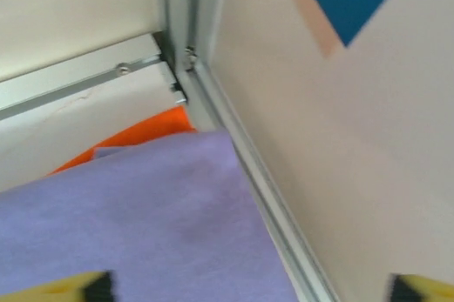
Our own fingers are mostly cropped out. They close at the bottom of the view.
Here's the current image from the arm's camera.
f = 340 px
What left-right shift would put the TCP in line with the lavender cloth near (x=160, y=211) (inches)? Close to 2.1 inches left.
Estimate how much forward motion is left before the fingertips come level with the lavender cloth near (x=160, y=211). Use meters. Roughly 0.098 meters ahead of the tips.
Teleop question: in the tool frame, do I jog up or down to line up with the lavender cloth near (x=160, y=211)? Move down.
